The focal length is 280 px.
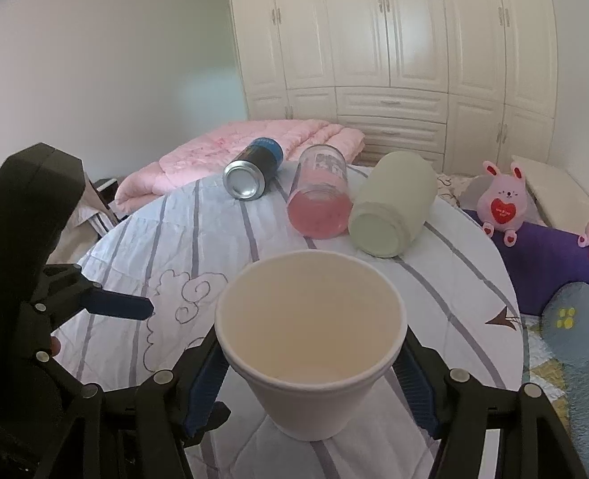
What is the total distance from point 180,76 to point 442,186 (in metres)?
2.71

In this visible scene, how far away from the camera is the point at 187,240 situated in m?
0.32

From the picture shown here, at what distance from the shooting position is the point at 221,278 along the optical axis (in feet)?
0.83

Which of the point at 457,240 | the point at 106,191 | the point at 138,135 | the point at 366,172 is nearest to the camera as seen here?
the point at 457,240

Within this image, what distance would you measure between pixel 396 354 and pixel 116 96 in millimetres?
2782

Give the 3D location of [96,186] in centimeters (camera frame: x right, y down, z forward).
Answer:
(-164.4, -45.2, 182.7)

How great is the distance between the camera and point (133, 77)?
1.94 meters

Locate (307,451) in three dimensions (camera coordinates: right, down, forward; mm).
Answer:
(6, 117, 119)

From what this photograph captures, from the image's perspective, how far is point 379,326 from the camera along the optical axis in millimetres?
106

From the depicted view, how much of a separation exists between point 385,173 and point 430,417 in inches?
9.22

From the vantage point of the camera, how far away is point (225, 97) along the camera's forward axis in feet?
9.75

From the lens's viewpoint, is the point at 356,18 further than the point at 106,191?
No

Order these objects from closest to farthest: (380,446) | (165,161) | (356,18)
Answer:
(380,446), (165,161), (356,18)

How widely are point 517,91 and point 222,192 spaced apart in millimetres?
1859

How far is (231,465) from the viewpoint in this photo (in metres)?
0.12

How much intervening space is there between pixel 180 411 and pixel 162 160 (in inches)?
56.58

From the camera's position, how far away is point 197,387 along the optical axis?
0.07m

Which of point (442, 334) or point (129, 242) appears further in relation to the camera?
point (129, 242)

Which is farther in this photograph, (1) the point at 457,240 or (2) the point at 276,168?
(2) the point at 276,168

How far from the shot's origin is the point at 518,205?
406 millimetres

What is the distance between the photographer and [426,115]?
1.54 meters

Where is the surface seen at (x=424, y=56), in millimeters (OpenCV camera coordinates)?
(796, -1173, 1323)

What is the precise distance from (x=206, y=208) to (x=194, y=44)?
3088 mm
